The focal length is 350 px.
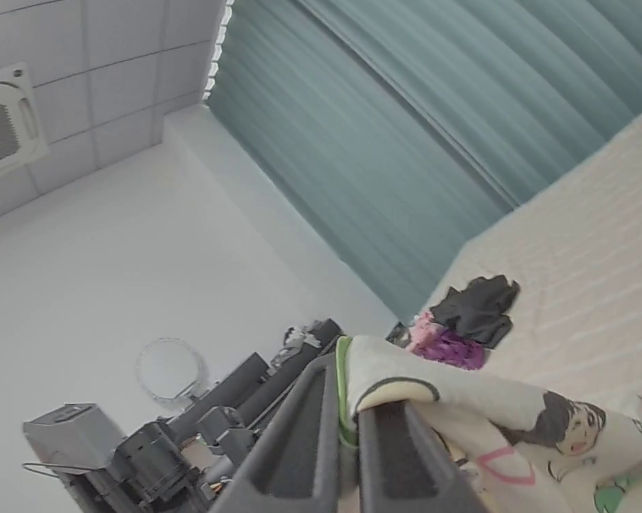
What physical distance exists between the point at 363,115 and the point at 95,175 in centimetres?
257.7

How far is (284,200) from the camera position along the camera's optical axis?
3217mm

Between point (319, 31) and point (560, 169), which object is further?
point (319, 31)

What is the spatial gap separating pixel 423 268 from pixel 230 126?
2200 mm

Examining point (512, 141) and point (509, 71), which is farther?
point (512, 141)

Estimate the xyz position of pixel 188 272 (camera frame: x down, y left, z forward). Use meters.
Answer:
(0.168, 1.145, 3.044)

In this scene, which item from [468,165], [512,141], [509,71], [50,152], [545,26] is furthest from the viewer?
[50,152]

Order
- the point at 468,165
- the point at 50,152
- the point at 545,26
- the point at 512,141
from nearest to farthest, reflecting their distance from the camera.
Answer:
1. the point at 545,26
2. the point at 512,141
3. the point at 468,165
4. the point at 50,152

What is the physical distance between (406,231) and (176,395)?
6.980ft

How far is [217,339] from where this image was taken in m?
2.930

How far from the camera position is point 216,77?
9.745 feet

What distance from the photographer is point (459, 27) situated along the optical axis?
4.853ft

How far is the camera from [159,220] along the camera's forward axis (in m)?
3.111

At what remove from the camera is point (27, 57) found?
1575 millimetres

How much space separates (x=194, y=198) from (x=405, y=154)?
2107 millimetres

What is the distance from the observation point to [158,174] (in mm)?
3259

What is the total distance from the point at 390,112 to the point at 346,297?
162.1 cm

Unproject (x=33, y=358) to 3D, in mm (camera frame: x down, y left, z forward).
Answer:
(873, 2168, 2311)

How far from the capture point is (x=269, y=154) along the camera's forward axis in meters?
3.069

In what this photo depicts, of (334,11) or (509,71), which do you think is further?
(334,11)

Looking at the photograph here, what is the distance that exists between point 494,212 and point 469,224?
203 millimetres

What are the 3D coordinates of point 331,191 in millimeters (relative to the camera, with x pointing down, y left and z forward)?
(-517, -85, 2816)

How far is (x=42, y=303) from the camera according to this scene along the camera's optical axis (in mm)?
2474
